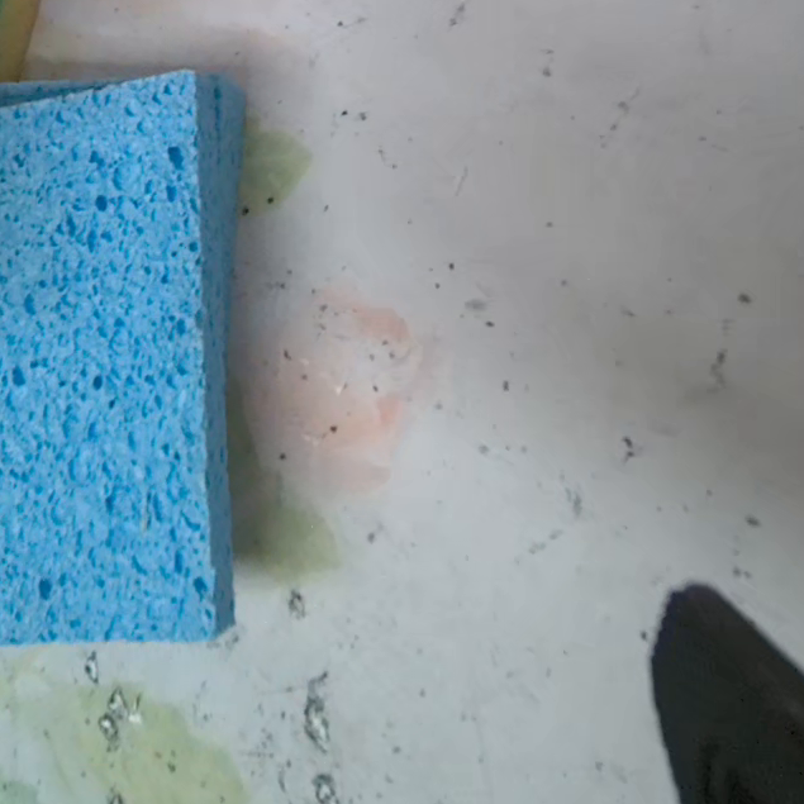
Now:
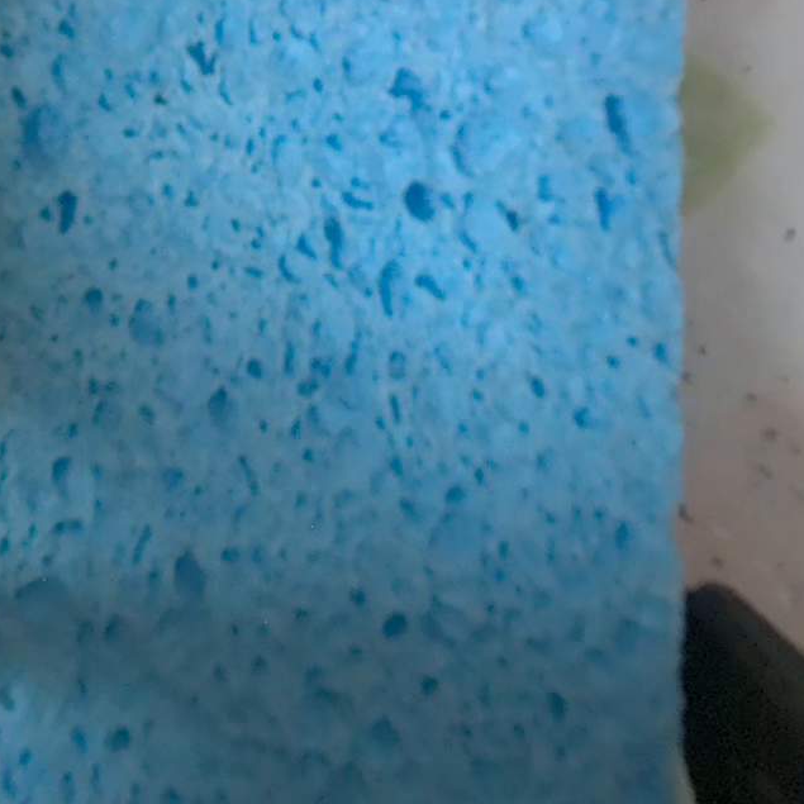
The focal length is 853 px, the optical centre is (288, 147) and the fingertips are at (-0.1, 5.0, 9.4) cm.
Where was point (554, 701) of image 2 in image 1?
[158, 402]
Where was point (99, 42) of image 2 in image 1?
out of view
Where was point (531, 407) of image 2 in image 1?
[145, 279]
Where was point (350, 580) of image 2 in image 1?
[79, 366]
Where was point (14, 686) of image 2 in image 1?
out of view
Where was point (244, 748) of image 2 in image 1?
[41, 447]
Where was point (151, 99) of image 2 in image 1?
[0, 180]
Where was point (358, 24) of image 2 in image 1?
[77, 136]
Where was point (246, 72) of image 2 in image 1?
[35, 163]
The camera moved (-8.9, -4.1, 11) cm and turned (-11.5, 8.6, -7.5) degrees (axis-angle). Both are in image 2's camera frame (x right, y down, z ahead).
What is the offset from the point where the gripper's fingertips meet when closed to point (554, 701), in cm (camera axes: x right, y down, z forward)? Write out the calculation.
In image 1: (158, 402)
Lens distortion: small
With the camera's turn undone = (158, 402) rotated by (11.5, -8.6, 7.5) degrees = (9, 203)
Parallax in x = 9 - 554 = -545 px
Pixels from centre = 9 - 288 = -279 px
Depth = (focal length * move right - pixels from centre * move ahead) / parallax = (853 * (-8.9) - (-279) * 11) / (-545) = (-7591.7 - (-3069)) / (-545) = -4522.7 / (-545) = 8.3 cm
Right of the camera ~ 2.6 cm
Down from the camera ~ 5.0 cm
From the fingertips = (right, down, depth) - fingertips = (2.6, 5.0, 8.3) - (-0.1, 5.0, 9.4) = (2.7, 0.0, -1.1) cm
Between the fingers? maybe
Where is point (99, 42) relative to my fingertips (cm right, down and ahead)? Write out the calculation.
In image 1: out of view, so can't triangulate
Depth by eye ~ 9.3 cm
Right of the camera = (x - centre x) * depth / focal length = (99 - 288) * 9.3 / 853 = -2.1 cm
Down from the camera = (y - centre y) * depth / focal length = (42 - 147) * 9.3 / 853 = -1.1 cm
From the fingertips = (right, down, depth) - fingertips = (-2.1, -1.1, 9.3) - (-0.1, 5.0, 9.4) = (-2.0, -6.1, -0.1) cm
Between the fingers? no
